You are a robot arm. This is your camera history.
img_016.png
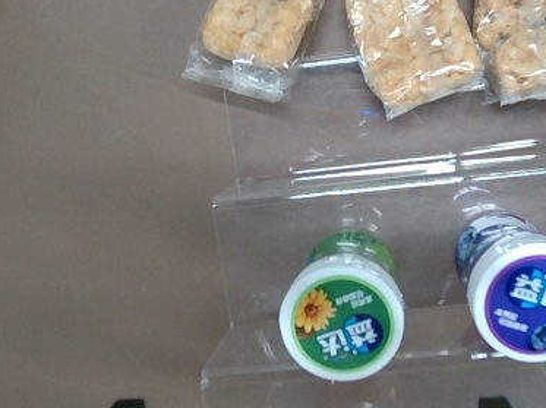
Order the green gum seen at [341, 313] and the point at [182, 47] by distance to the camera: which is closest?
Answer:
The green gum seen at [341, 313] is in front.
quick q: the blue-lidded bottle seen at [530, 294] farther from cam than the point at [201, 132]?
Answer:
No.
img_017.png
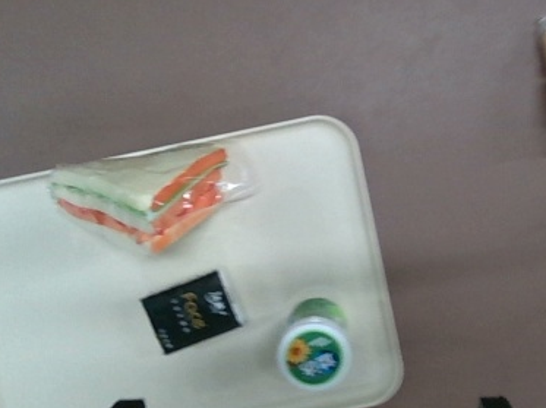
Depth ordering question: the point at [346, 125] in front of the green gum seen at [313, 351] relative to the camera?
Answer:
No.
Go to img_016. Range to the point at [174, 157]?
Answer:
Its depth is about 429mm.
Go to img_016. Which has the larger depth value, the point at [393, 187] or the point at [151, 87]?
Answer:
The point at [151, 87], by depth.
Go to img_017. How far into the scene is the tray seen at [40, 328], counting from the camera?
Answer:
545mm or so.
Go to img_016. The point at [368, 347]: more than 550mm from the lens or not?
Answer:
No.
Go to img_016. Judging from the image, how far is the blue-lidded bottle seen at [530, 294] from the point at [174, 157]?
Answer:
Around 279mm.
